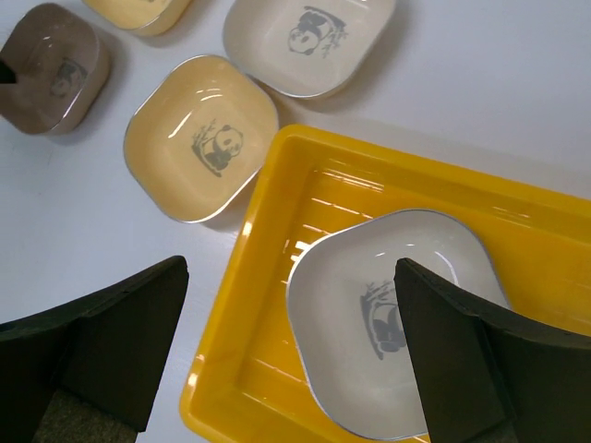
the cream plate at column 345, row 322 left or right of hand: right
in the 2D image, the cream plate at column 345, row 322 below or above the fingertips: below
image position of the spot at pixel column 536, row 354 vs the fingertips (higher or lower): lower
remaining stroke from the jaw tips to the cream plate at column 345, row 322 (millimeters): 35
